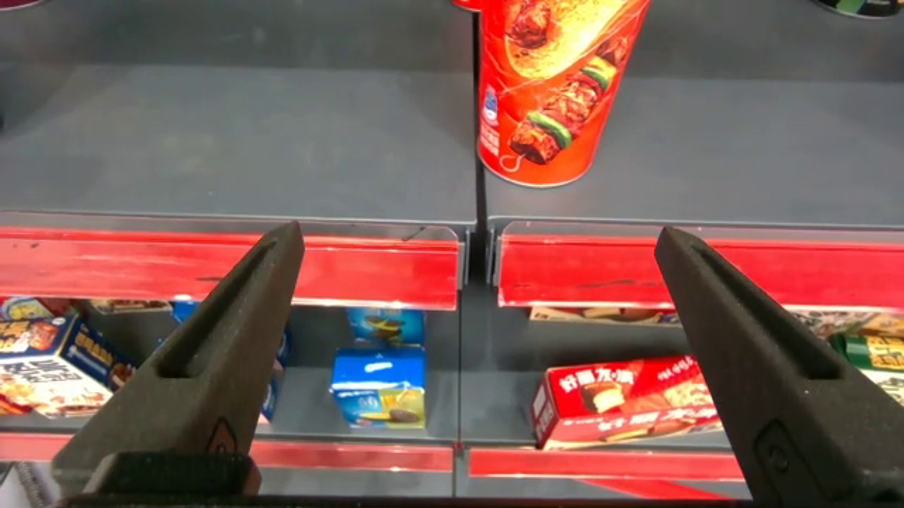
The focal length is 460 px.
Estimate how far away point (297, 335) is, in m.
0.558
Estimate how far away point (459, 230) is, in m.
0.231
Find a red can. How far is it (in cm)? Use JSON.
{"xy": [557, 43], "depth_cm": 18.7}
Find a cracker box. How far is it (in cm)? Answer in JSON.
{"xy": [623, 401], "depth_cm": 44.2}
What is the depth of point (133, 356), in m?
0.509
